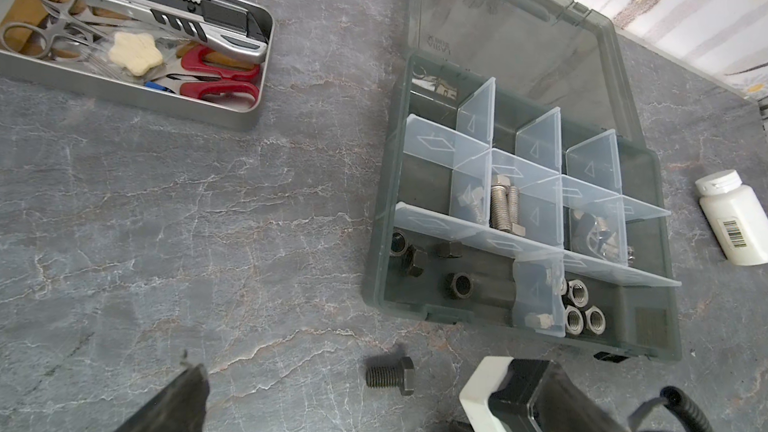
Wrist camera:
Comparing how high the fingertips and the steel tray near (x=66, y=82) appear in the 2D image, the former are lower.
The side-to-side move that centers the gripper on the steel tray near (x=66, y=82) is 0.192 m left.
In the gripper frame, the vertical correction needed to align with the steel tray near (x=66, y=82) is 0.053 m up.
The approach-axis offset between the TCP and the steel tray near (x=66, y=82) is 0.157 m.
